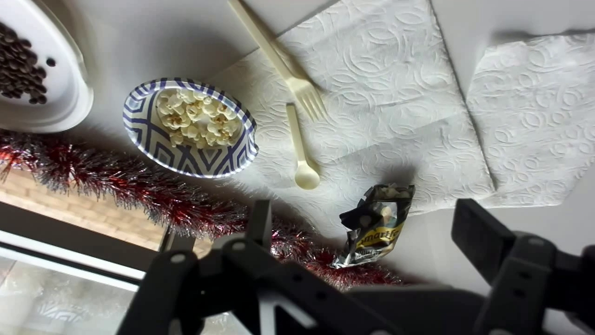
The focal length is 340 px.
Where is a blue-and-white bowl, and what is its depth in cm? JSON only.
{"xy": [217, 162], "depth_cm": 43.0}
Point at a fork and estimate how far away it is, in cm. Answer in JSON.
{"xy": [302, 89], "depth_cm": 36.3}
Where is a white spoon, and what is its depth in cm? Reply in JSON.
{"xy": [307, 177], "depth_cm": 47.3}
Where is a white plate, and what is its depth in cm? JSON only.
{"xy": [50, 117], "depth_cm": 40.2}
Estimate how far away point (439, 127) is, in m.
0.390
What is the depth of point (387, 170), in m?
0.454
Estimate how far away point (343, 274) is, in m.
0.643
